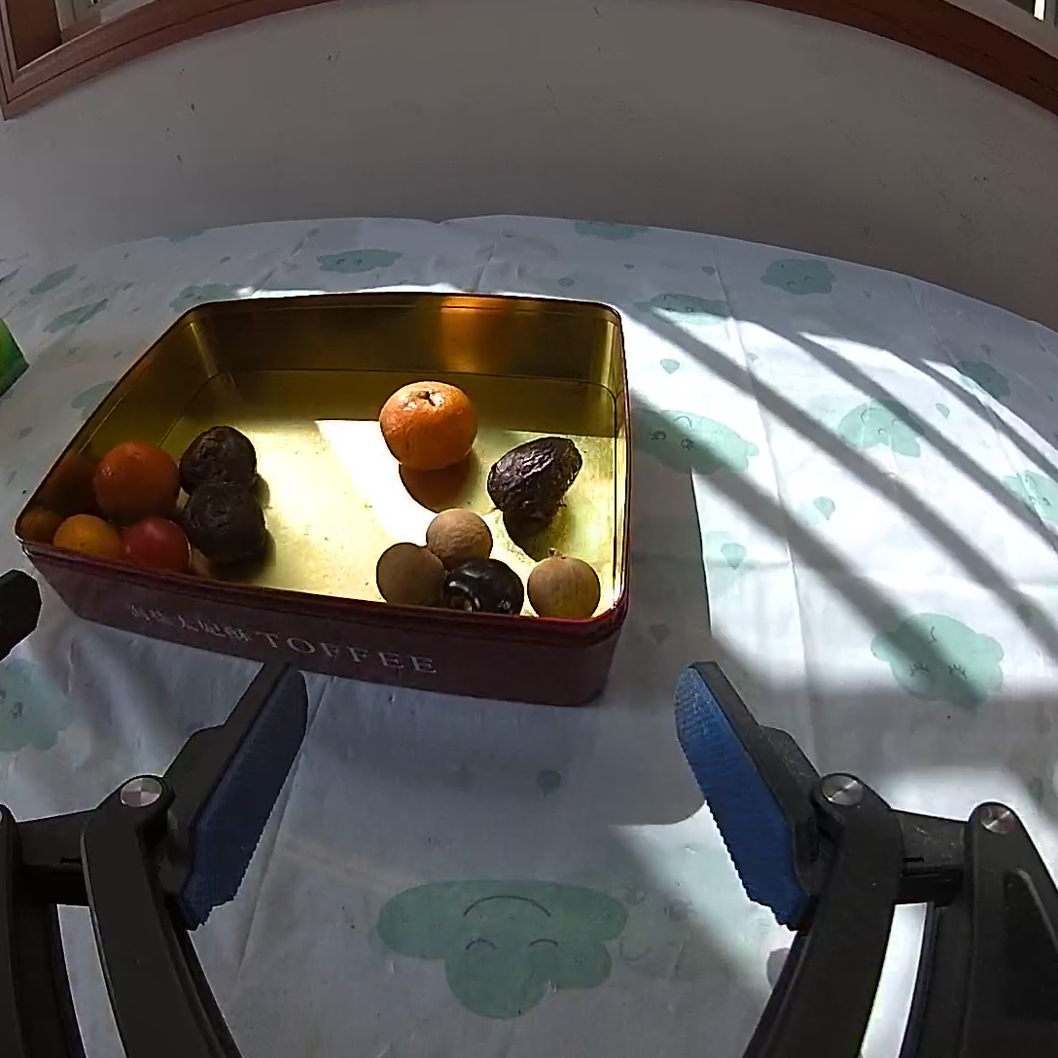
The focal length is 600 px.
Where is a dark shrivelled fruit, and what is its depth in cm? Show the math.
Location: (536, 474)
Opposite edges: (497, 509), (581, 460)
Apparent size = sqrt((581 - 497)^2 + (509 - 460)^2) = 97 px
Physical size: about 3.8 cm
Depth = focal length * physical size / apparent size = 600 * 3.8 / 97 = 23.5 cm
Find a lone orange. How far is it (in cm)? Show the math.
Location: (428, 426)
Opposite edges: (383, 436), (477, 415)
Apparent size = sqrt((477 - 383)^2 + (436 - 415)^2) = 96 px
Physical size: about 4.1 cm
Depth = focal length * physical size / apparent size = 600 * 4.1 / 96 = 25.6 cm
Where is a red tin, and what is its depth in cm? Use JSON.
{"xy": [338, 629], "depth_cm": 17.2}
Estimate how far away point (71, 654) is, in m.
0.203
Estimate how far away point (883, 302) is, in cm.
37.4
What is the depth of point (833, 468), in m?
0.259
